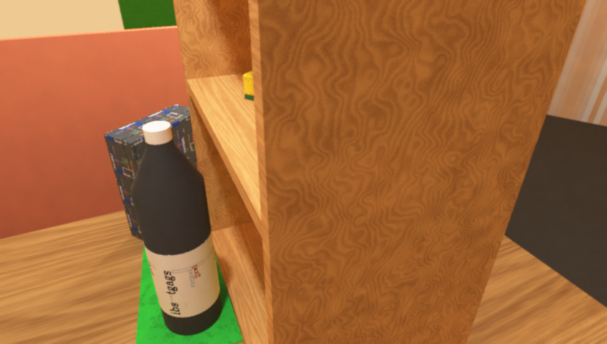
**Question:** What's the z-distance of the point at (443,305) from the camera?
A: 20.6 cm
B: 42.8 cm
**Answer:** B

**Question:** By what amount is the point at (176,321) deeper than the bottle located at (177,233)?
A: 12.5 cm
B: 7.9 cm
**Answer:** B

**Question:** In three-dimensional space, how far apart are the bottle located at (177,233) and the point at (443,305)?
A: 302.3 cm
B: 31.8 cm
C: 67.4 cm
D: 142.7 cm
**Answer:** B

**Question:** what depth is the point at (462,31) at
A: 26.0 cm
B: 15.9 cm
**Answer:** A

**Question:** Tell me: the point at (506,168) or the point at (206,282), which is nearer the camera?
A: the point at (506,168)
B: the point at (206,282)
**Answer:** A

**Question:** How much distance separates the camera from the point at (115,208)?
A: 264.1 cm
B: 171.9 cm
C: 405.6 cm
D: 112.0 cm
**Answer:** D

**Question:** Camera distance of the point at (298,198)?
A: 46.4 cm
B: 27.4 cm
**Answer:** B

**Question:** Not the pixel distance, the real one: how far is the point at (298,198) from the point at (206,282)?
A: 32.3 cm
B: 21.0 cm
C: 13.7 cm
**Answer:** A

